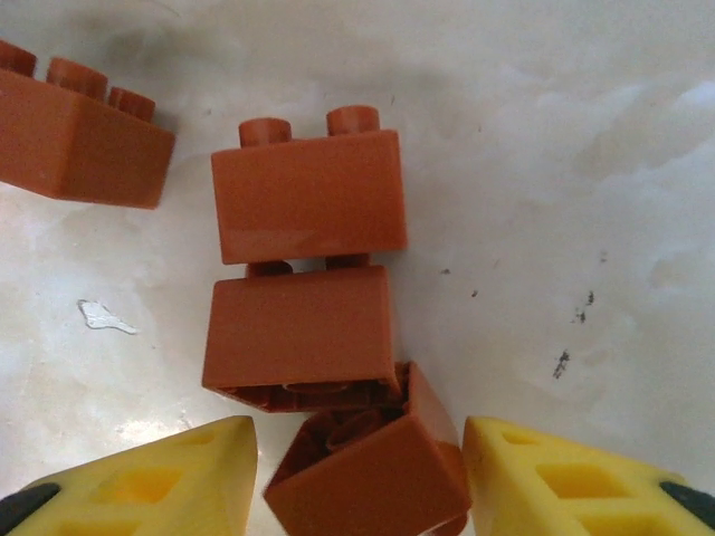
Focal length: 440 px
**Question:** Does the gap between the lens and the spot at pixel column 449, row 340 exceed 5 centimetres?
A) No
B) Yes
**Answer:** B

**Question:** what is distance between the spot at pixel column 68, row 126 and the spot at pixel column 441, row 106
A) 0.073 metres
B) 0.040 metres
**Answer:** A

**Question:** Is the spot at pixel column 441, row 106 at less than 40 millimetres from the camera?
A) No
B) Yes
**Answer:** A

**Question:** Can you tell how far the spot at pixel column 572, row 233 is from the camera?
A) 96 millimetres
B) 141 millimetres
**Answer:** A

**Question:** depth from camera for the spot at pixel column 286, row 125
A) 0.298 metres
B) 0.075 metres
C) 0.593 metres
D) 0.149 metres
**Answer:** B

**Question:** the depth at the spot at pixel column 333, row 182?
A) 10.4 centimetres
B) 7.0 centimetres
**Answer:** B

